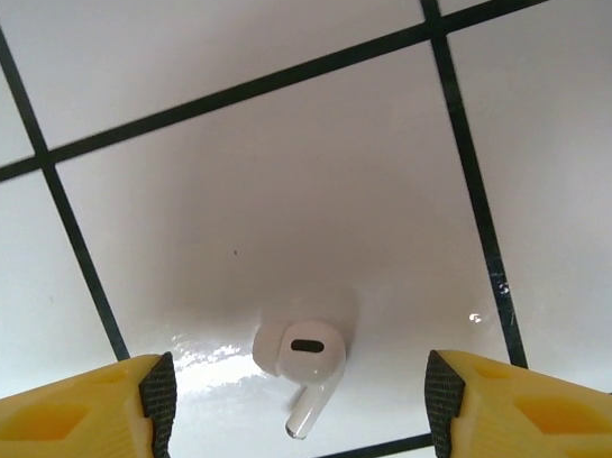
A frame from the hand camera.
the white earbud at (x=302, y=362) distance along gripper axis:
14 mm
